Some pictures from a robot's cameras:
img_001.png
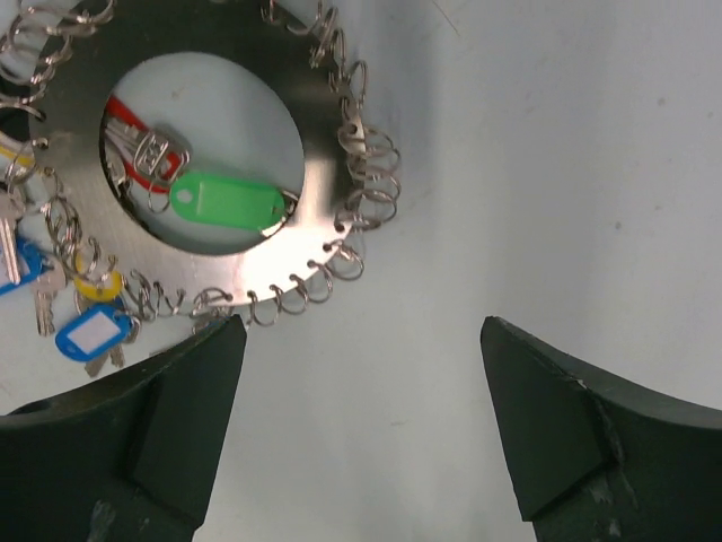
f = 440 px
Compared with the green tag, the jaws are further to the right in the image.
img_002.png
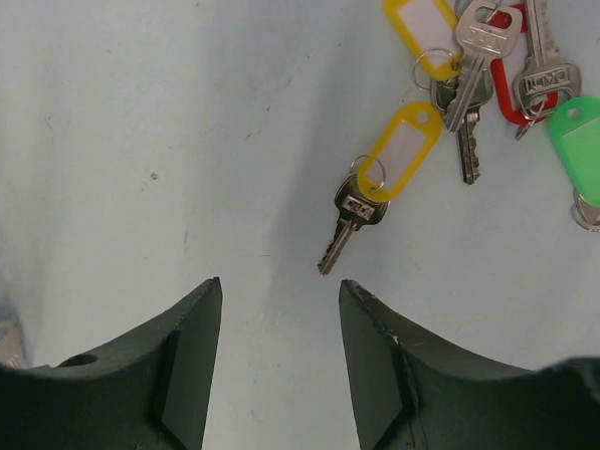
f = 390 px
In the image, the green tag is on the right.
